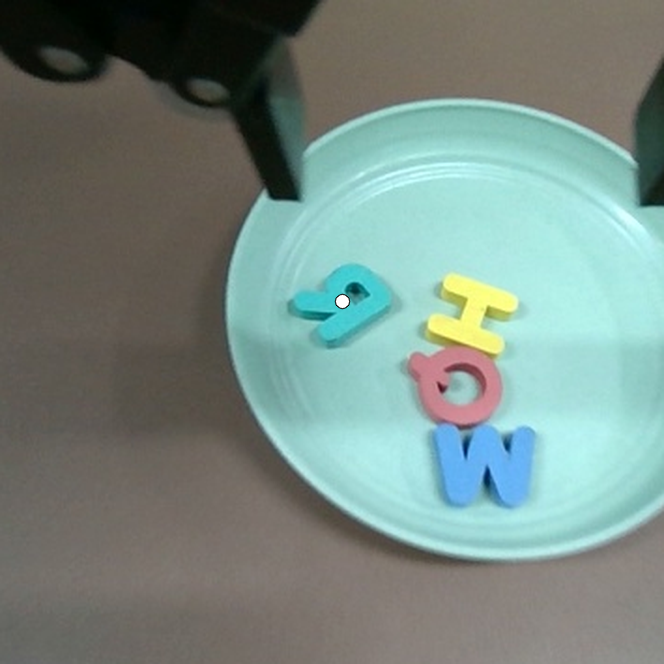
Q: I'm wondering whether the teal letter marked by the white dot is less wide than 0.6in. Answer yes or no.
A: no
